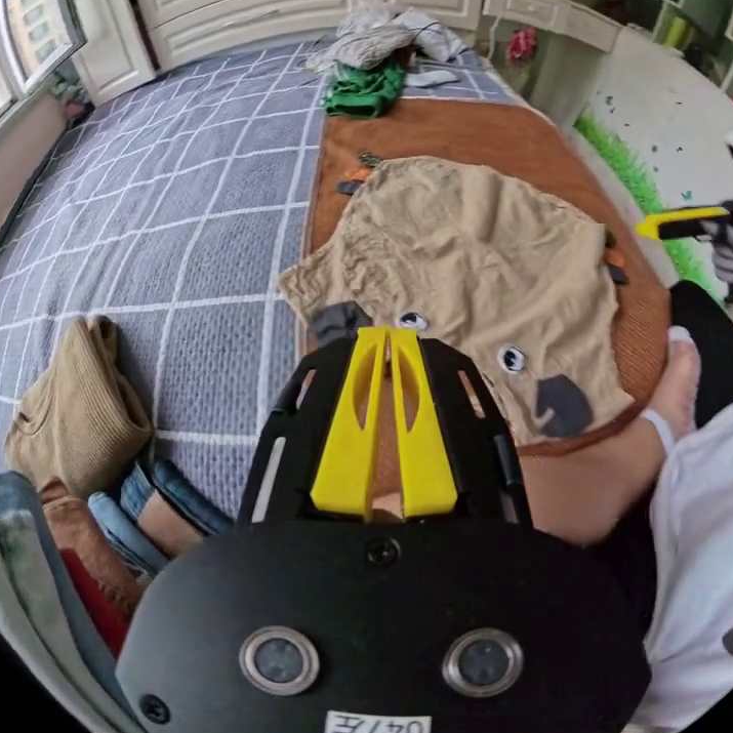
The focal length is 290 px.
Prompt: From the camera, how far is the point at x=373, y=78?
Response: Depth: 71.3 cm.

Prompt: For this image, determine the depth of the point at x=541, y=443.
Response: Maybe 38.6 cm.

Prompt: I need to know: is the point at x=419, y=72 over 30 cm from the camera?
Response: yes

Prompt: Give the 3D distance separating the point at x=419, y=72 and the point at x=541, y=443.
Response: About 137.9 cm, straight-line.

